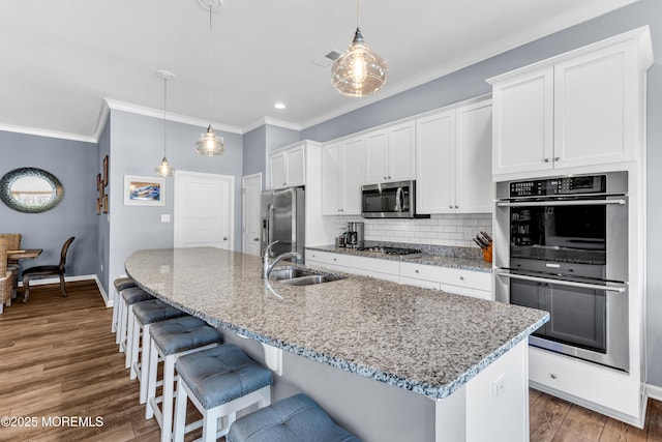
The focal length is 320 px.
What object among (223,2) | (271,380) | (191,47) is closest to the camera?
(271,380)

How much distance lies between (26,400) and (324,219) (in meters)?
3.35

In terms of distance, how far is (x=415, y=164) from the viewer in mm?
3361

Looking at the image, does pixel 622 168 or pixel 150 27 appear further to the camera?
pixel 150 27

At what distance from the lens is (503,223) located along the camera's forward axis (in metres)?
2.44

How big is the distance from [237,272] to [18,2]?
2650 mm

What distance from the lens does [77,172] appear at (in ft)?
20.8

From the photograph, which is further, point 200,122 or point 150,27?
point 200,122

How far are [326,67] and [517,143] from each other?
6.89 feet

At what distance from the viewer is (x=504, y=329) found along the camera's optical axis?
1036mm

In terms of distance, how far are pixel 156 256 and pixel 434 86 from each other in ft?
11.1

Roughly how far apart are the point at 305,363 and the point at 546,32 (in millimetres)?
3166

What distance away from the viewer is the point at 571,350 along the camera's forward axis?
2113 mm

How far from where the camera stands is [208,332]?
181 cm

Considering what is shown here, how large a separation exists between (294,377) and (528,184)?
6.71 ft

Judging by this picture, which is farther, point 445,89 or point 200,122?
point 200,122

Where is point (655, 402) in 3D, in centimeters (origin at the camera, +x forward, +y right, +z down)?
(216, 217, 121)

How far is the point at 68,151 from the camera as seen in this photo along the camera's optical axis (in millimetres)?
6250

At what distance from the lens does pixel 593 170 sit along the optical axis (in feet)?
6.66

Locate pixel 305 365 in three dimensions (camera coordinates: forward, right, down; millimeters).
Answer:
(1312, -103, 590)

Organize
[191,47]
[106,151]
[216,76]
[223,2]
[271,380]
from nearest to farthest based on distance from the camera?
[271,380]
[223,2]
[191,47]
[216,76]
[106,151]

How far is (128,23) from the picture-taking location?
2662 millimetres

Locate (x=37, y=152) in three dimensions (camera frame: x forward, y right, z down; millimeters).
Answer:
(5941, -5414, -1260)
